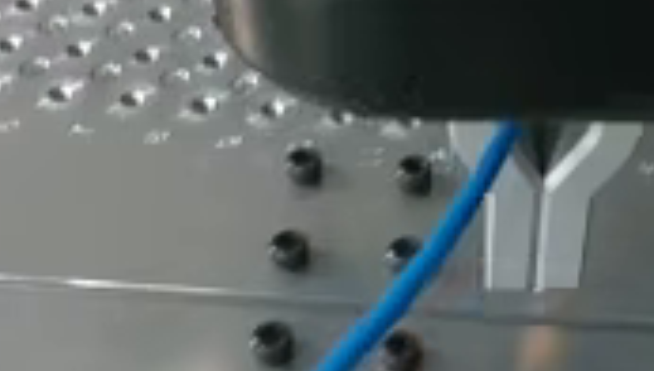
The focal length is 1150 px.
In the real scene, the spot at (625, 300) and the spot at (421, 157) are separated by 2.7 inches, point to point.
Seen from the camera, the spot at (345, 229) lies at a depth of 11.9 inches.
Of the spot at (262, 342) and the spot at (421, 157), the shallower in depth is the spot at (262, 342).
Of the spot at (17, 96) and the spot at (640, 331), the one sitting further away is the spot at (17, 96).
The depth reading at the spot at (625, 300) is 11.2 inches.
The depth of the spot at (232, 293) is 11.3 inches.
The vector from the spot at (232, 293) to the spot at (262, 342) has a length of 0.8 inches.
